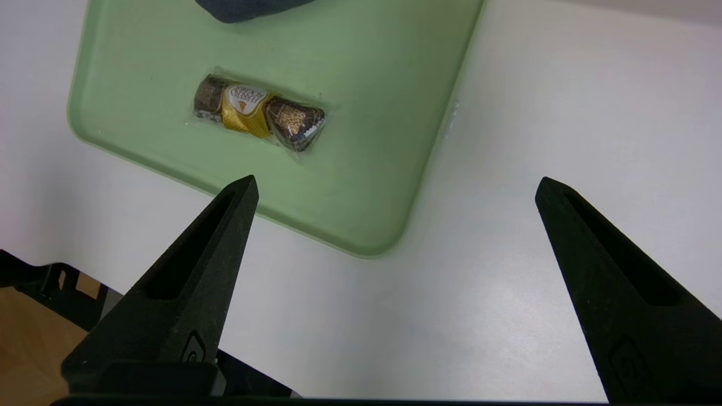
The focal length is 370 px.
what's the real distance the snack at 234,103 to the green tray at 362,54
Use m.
0.112 m
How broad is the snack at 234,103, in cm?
3.8 cm
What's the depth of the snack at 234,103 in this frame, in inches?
11.7 in
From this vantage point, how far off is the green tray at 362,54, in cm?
30.1 cm
